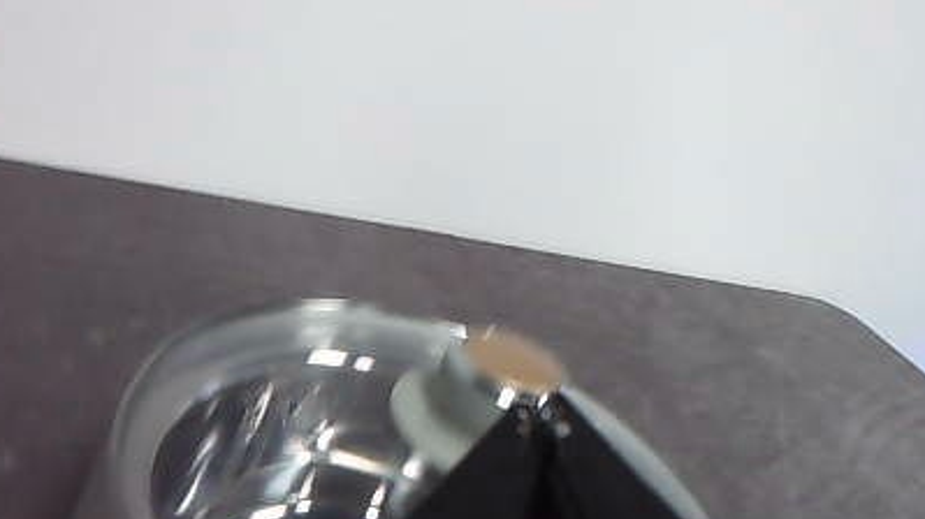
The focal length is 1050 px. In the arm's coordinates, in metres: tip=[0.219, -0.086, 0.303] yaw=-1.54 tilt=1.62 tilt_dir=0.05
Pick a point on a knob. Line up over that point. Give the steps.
Knob: at (492, 369)
Going straight down, the gripper lands: below the image
Gap right in the image ≈ 0.021 m
Gap up in the image ≈ 0.215 m
Image right, in the arm's axes = (cos(yaw), sin(yaw)) = (cos(-1.54), sin(-1.54)) = (0.031, -1.000)
Image up, in the arm's axes = (-sin(yaw), cos(yaw)) = (1.000, 0.031)
Move = gap right × image right + gap up × image up = 0.021 × (0.031, -1.000) + 0.215 × (1.000, 0.031) = (0.216, -0.014) m
Target = tip + move = (0.219, -0.086) + (0.216, -0.014) = (0.435, -0.100) m
Length of the move = √(0.216² + (-0.014)²) = 0.216 m
Lined up already (within 0.02 m)? 0.216 ≥ 0.02, so no
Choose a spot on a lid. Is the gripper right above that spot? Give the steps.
Lid: at (279, 450)
Going straight down, the gripper lands: below the image
Gap right in the image ≈ -0.041 m
Gap up in the image ≈ 0.260 m
Image right, in the arm's axes = (cos(yaw), sin(yaw)) = (cos(-1.54), sin(-1.54)) = (0.031, -1.000)
Image up, in the arm's axes = (-sin(yaw), cos(yaw)) = (1.000, 0.031)
Move = gap right × image right + gap up × image up = -0.041 × (0.031, -1.000) + 0.260 × (1.000, 0.031) = (0.259, 0.049) m
Target = tip + move = (0.219, -0.086) + (0.259, 0.049) = (0.478, -0.037) m
Length of the move = √(0.259² + 0.049²) = 0.264 m
Lined up (within 0.02 m)? 0.264 ≥ 0.02, so no
